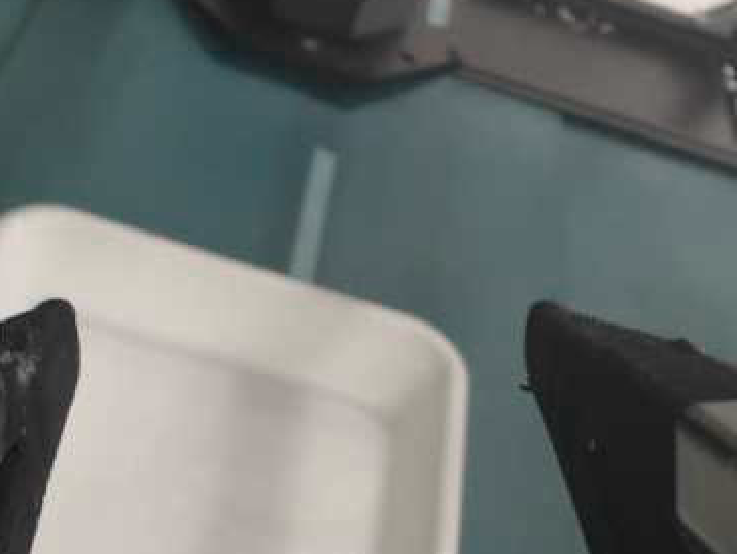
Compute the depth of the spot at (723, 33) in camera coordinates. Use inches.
36.9
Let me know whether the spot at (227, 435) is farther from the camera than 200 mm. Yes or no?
yes
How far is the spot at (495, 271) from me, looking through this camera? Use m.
0.685
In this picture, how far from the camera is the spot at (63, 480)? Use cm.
50.8
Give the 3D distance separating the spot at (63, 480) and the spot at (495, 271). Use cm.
27.2
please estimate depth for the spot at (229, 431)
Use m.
0.551
